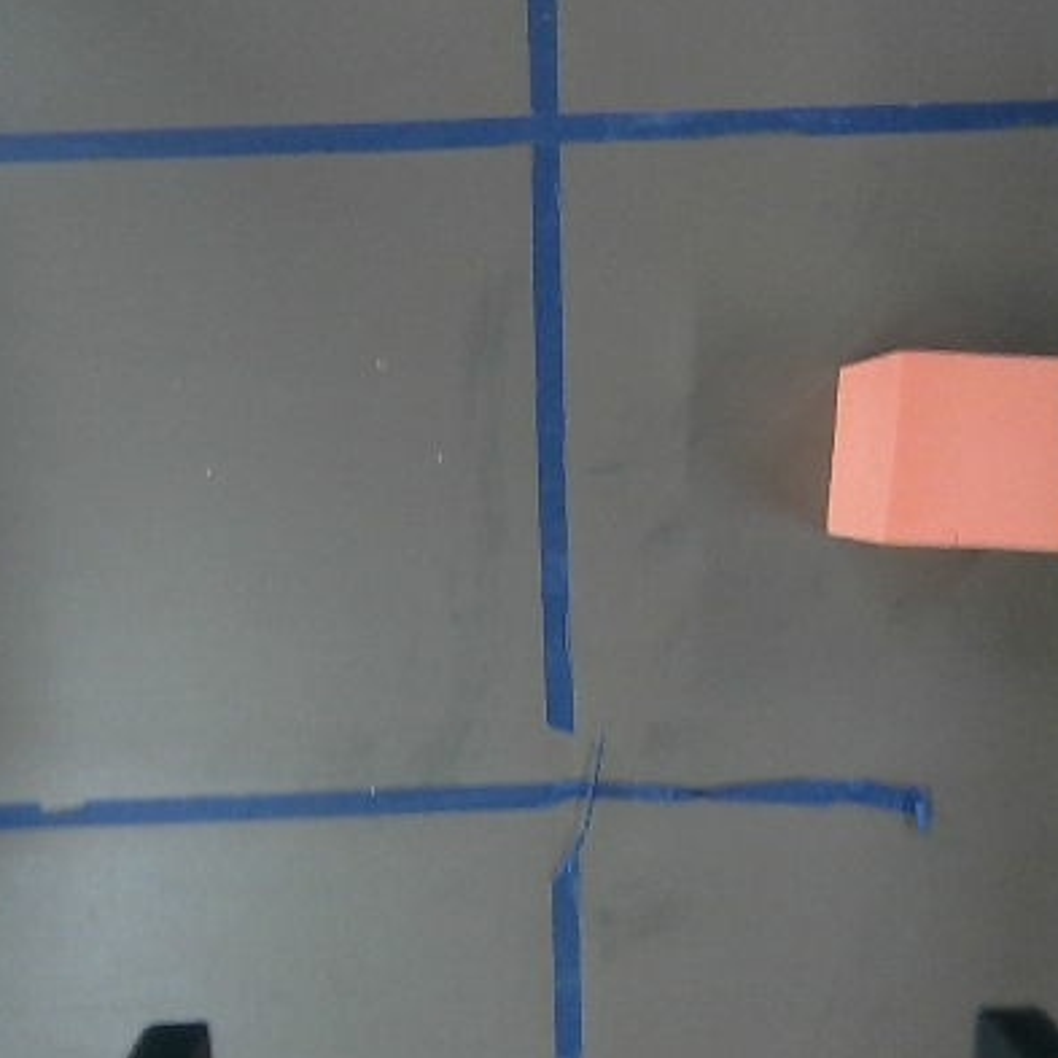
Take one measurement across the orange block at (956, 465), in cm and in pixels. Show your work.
Real size ≈ 5.9 cm
Edge pixels: (952, 548), (963, 354)
Size in pixels = √((963 - 952)² + (548 - 354)²) = 194 px
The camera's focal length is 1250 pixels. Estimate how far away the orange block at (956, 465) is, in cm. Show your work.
Distance = focal length × real size / size in pixels = 1250 × 5.9 / 194 = 38.0 cm
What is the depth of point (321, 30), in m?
0.428
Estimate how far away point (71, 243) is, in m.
0.434
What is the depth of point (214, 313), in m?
0.438
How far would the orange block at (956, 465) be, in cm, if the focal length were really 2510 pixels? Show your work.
Distance = focal length × real size / size in pixels = 2510 × 5.9 / 194 = 76.3 cm
